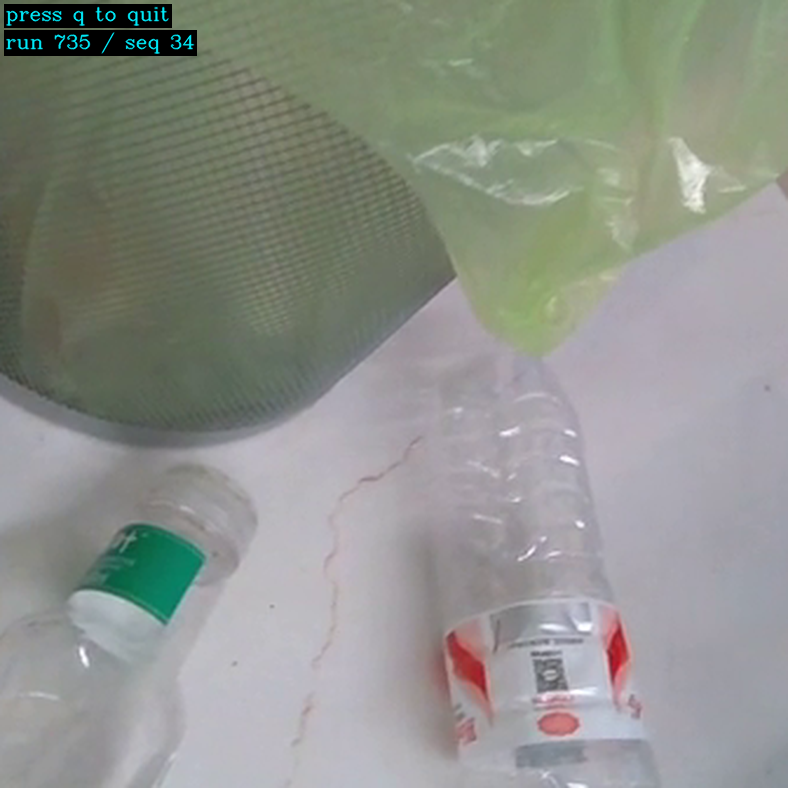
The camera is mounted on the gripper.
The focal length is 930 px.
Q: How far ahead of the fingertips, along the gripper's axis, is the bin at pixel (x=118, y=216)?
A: 15.5 centimetres in the pointing direction.
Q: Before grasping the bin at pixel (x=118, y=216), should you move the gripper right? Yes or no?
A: No.
